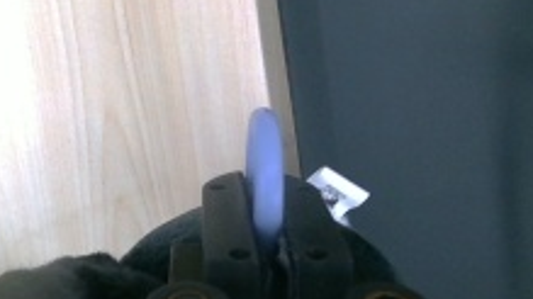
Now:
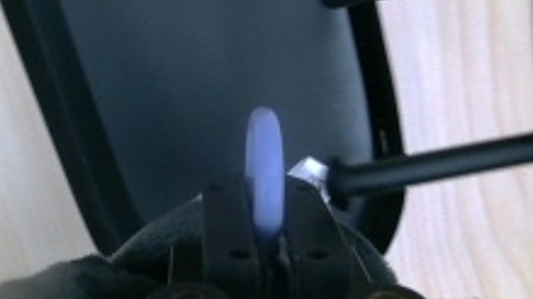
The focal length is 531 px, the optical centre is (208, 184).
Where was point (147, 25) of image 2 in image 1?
[418, 82]
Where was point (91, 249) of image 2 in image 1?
out of view
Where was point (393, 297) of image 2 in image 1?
on the gripper
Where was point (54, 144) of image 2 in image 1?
hidden
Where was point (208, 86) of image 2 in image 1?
[474, 158]
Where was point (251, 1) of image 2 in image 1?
out of view
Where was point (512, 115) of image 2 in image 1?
out of view
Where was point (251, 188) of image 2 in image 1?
on the gripper
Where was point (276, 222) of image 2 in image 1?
on the gripper
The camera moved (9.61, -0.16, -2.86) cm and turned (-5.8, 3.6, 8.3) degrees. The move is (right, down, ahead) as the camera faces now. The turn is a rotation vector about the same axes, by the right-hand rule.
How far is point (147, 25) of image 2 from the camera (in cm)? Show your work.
In image 1: (418, 82)
Lens distortion: small
Without the rotation = (418, 82) rotated by (5.8, -3.6, -8.3) degrees = (365, 1)
Parallax in x = 365 - 147 = 218 px
Pixels from centre = 365 - 208 = 157 px
Depth = (focal length * move right - pixels from centre * move ahead) / parallax = (531 * 9.61 - 157 * (-2.86)) / 218 = (5102.91 - (-449.02)) / 218 = 5551.93 / 218 = 25.5 cm
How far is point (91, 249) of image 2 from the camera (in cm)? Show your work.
In image 1: out of view, so can't triangulate
Estimated depth ~ 28.7 cm
